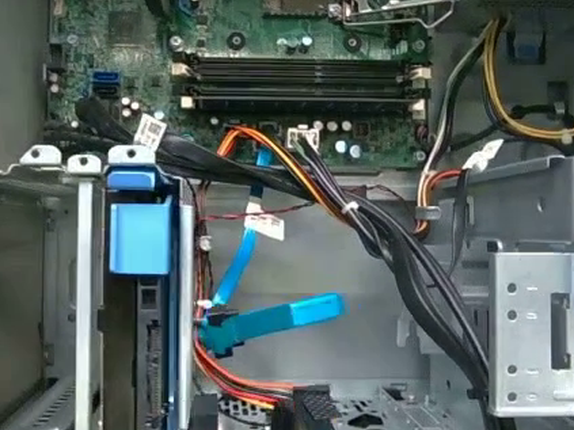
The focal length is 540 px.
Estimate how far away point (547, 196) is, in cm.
22.1
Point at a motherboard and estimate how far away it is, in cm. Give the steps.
Location: (269, 6)
Edge pixels: (52, 6), (430, 28)
Span in the image = √((430 − 52)² + (28 − 6)²) = 379 px
Real span ≈ 24.2 cm
Depth = focal length × real span / span in the image = 540 × 24.2 / 379 = 34.5 cm
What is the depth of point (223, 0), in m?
0.346
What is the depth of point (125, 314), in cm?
20.5
